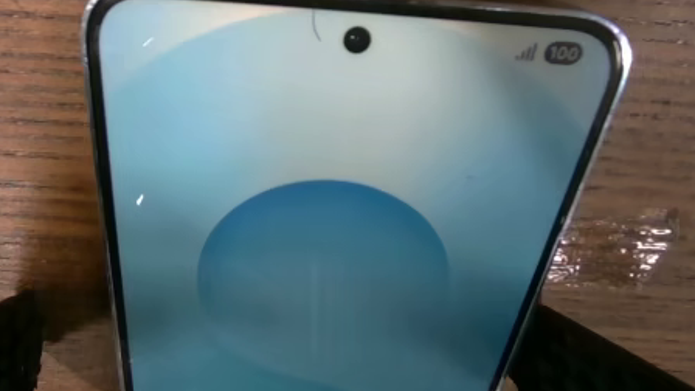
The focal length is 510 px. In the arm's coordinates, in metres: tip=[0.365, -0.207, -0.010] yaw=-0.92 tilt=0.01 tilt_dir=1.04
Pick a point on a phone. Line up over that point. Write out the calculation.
Phone: at (346, 137)
Spot straight below the gripper: (278, 326)
Gap right in the picture: about 0.010 m
Gap up in the picture: about 0.043 m
Picture right, in the arm's axes = (cos(yaw), sin(yaw)) = (cos(-0.92), sin(-0.92)) = (0.606, -0.796)
Picture up, in the arm's axes = (-sin(yaw), cos(yaw)) = (0.796, 0.606)
Move = gap right * picture right + gap up * picture up = 0.010 * (0.606, -0.796) + 0.043 * (0.796, 0.606) = (0.040, 0.018) m
Goal = tip + move = (0.365, -0.207) + (0.040, 0.018) = (0.405, -0.189) m
Length of the move = sqrt(0.040^2 + 0.018^2) = 0.044 m
Lined up before the move (within 0.02 m)? 0.044 >= 0.02, so no
